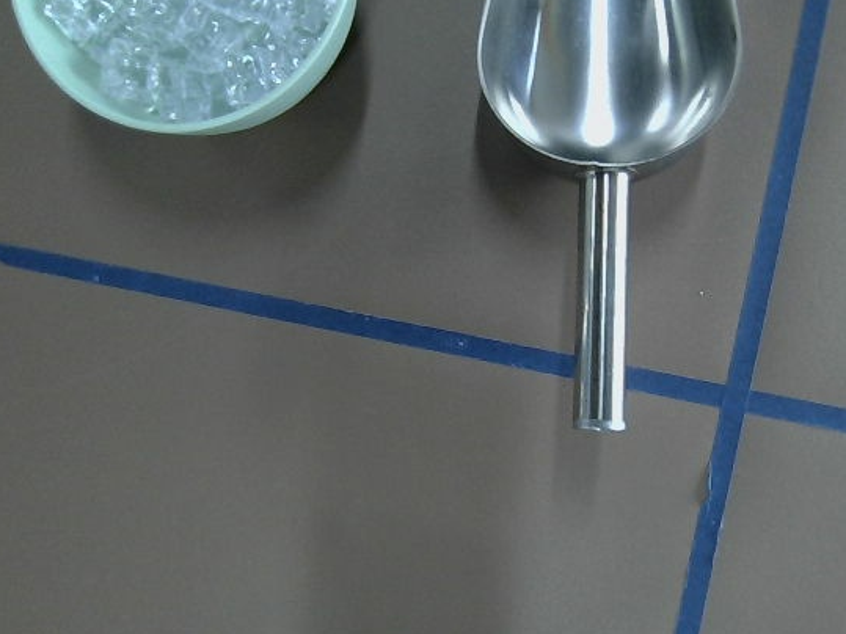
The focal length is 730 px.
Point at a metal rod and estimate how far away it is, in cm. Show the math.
Position in the image: (600, 382)
Edge pixels: (598, 428), (605, 169)
Apparent span = √((605 − 598)² + (428 − 169)²) = 259 px
Real span ≈ 9.3 cm
Distance from the camera = focal length × real span / apparent span = 730 × 9.3 / 259 = 26.2 cm
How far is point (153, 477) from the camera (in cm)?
32.7
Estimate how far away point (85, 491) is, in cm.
33.0
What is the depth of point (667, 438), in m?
0.307
